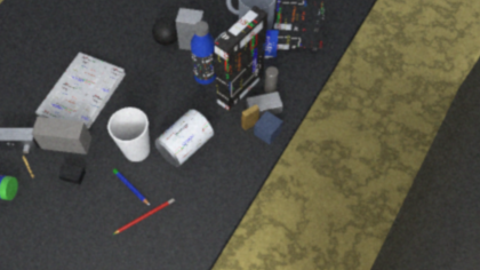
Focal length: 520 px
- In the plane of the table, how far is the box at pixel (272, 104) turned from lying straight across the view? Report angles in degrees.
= 14
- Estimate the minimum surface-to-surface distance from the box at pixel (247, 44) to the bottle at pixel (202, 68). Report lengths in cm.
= 5
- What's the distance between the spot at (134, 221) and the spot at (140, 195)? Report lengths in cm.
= 6
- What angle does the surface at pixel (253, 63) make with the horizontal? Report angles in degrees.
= 90
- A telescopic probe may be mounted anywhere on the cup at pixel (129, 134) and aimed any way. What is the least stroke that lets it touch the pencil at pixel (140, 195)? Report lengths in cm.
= 3
